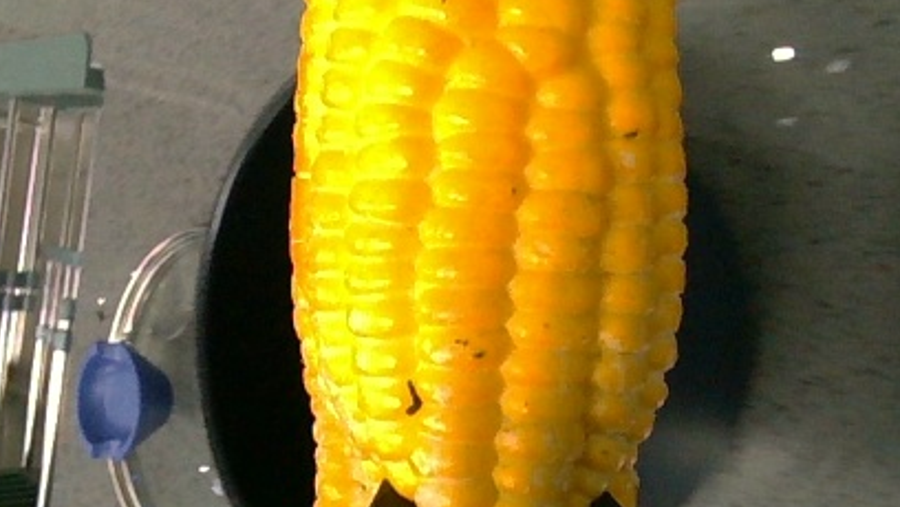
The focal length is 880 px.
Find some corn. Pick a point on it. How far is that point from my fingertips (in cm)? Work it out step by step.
Where the fingertips would meet: at (458, 472), depth ≈ 10.0 cm
Corn: at (488, 197), depth ≈ 8.2 cm
Forward = object depth - fingertip depth = 8.2 - 10.0 = -1.8 cm
Right of the fingertips ≈ 0.1 cm
Down from the fingertips ≈ -3.0 cm
Distance = √(forward² + right² + down²) = √((-1.8)² + 0.1² + (-3.0)²) = 3.5 cm
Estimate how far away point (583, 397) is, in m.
0.084
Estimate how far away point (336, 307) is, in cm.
9.1
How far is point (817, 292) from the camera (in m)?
0.239
